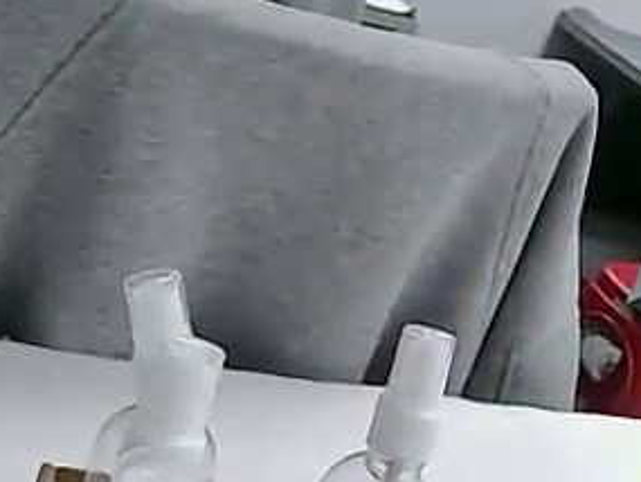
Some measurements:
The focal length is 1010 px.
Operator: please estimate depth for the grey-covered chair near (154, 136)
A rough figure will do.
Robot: around 0.46 m
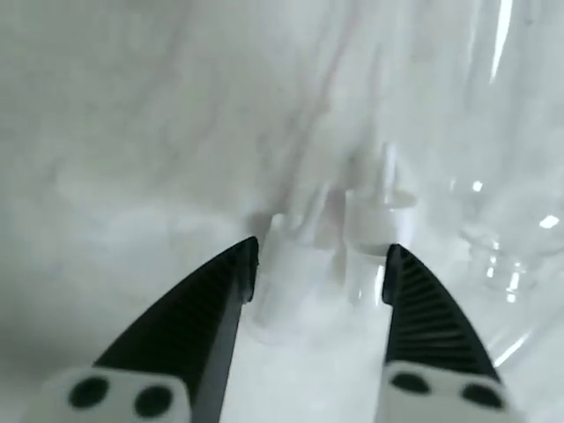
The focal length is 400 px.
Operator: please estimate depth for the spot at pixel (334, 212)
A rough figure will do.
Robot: around 0.14 m
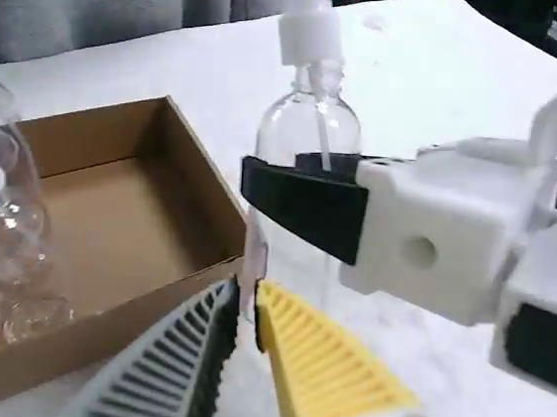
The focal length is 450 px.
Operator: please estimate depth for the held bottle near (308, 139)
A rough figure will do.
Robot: around 0.16 m
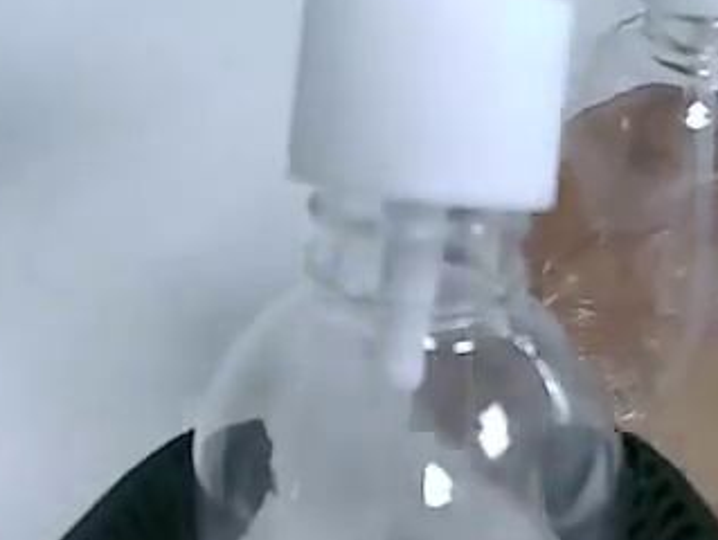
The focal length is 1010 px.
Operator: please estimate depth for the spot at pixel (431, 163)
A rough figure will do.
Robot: around 0.09 m
